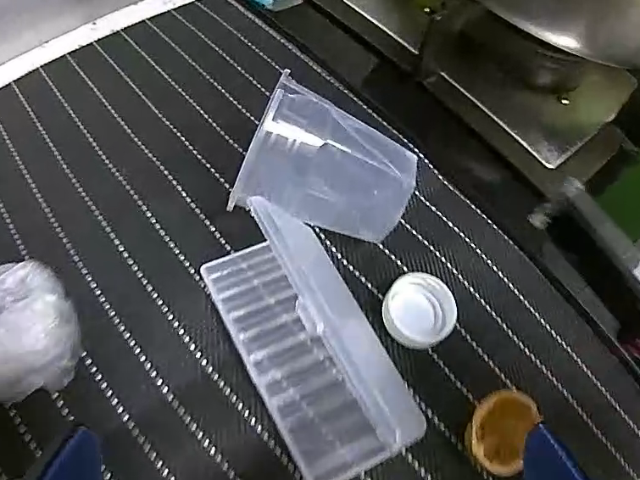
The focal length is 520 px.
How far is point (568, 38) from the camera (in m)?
0.235
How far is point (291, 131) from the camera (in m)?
0.197
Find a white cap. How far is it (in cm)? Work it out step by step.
Position in the image: (417, 304)
Edges: (392, 284), (445, 337)
Span in pixels = √((445 - 392)² + (337 - 284)²) = 75 px
Real span ≈ 3.2 cm
Distance = focal length × real span / span in pixels = 520 × 3.2 / 75 = 22.2 cm
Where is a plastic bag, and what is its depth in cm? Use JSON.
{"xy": [21, 343], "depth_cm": 17.3}
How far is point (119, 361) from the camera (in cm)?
20.7
